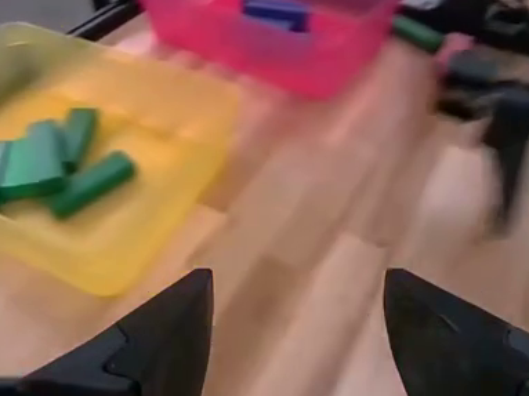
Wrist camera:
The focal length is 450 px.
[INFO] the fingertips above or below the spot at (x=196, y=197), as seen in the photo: below
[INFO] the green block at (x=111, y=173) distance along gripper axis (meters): 0.255
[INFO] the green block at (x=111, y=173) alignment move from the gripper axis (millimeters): 134 left and 37 down
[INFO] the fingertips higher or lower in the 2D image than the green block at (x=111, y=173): lower
